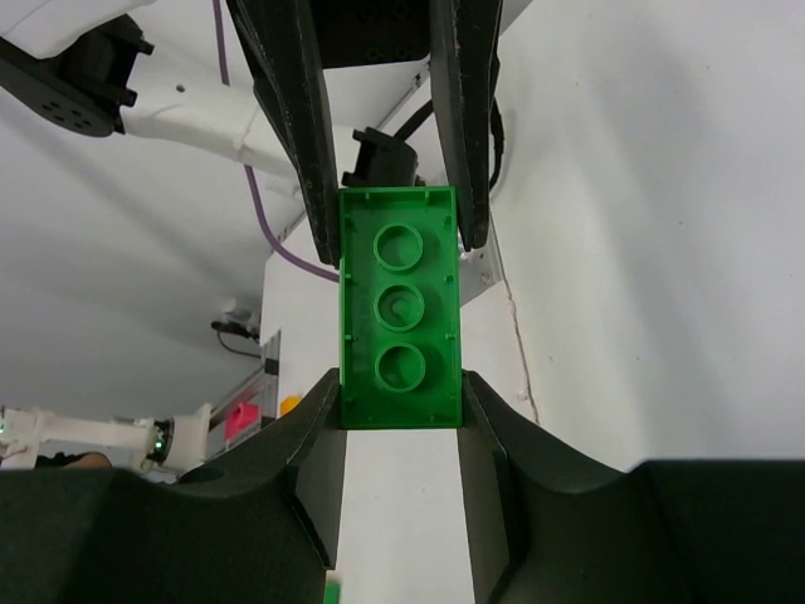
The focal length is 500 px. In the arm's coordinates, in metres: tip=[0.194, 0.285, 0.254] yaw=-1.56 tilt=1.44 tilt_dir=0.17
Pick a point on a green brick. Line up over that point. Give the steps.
Green brick: at (400, 308)
Where the gripper would land: (740, 478)
Gap right in the image ≈ 0.019 m, after correcting for the viewing angle (in raw pixels, the point is left of the landing spot)
Gap up in the image ≈ 0.011 m
Image right, in the arm's axes = (cos(yaw), sin(yaw)) = (cos(-1.56), sin(-1.56)) = (0.011, -1.000)
Image up, in the arm's axes = (-sin(yaw), cos(yaw)) = (1.000, 0.011)
Move = gap right × image right + gap up × image up = 0.019 × (0.011, -1.000) + 0.011 × (1.000, 0.011) = (0.011, -0.019) m
Goal = tip + move = (0.194, 0.285) + (0.011, -0.019) = (0.205, 0.266) m
Length of the move = √(0.011² + (-0.019)²) = 0.022 m
Lined up before the move (within 0.02 m)? 0.022 ≥ 0.02, so no
